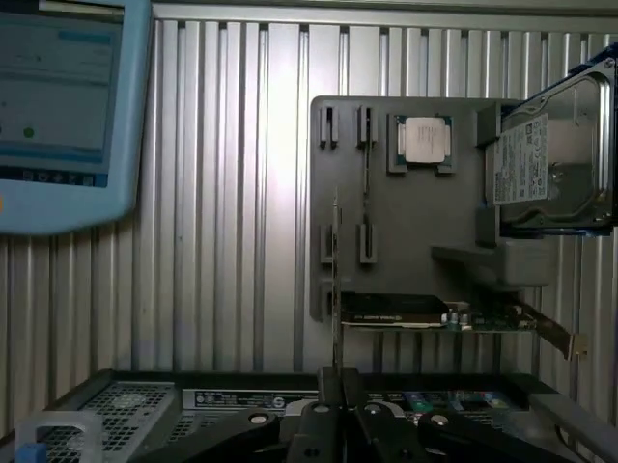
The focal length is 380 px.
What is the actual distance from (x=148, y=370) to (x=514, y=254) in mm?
337

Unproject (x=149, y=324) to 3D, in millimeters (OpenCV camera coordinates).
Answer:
(-156, 87, 370)

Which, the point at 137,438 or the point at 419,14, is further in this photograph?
the point at 419,14

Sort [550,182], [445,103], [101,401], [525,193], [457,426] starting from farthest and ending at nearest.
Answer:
[445,103] → [101,401] → [525,193] → [550,182] → [457,426]

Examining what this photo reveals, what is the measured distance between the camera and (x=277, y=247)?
37.3 centimetres

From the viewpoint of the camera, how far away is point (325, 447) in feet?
0.285

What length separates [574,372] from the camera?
38.1 cm

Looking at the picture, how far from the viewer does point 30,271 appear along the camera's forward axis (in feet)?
1.205

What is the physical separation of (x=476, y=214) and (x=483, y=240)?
2.8cm

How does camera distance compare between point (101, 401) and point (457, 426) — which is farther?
point (101, 401)

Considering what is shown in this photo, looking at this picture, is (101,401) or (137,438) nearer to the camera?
(137,438)

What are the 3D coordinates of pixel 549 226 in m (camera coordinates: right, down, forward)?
(0.176, -0.007, 0.274)

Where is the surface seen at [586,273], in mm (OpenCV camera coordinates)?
(283, 38, 382)

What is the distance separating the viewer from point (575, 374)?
38.1 cm

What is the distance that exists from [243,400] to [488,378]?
23.7 centimetres

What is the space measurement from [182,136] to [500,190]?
30.3 cm

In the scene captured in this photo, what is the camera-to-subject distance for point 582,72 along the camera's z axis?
0.796ft

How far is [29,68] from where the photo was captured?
0.336 meters

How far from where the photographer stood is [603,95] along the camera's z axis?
0.226 m

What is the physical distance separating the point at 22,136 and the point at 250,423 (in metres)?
0.362

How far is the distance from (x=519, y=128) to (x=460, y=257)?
116 millimetres

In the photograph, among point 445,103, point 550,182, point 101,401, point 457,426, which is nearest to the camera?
point 457,426

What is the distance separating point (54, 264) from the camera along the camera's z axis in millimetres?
369
